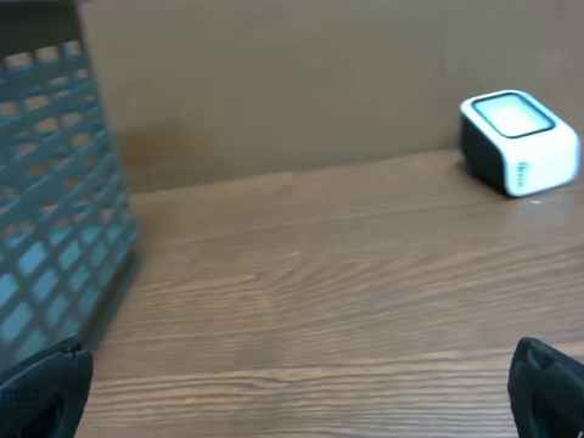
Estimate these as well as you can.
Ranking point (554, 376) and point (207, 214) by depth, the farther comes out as point (207, 214).
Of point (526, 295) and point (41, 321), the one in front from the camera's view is point (41, 321).
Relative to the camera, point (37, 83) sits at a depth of 28.4 cm.
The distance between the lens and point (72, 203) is 31.5 cm.
